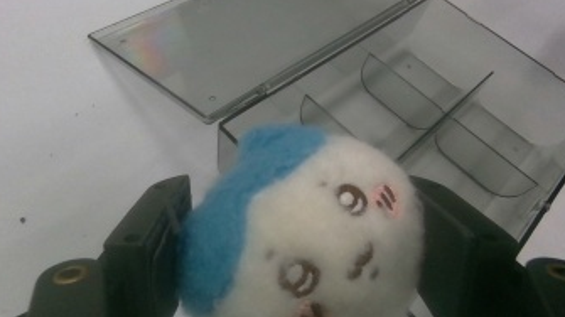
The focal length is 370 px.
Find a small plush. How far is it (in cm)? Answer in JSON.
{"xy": [301, 247], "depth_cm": 6.9}
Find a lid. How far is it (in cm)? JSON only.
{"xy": [226, 42], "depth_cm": 24.4}
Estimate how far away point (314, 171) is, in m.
0.073
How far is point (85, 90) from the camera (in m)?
0.207
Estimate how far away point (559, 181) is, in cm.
16.9
